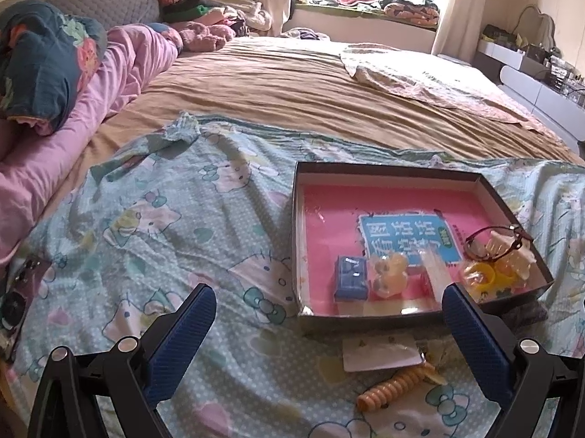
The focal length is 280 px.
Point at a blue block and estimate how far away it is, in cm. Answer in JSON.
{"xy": [351, 270], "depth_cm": 25.7}
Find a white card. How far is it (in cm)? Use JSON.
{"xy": [364, 352], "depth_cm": 21.0}
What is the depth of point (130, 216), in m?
0.304
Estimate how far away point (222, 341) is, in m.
0.209
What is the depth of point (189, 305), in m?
0.091
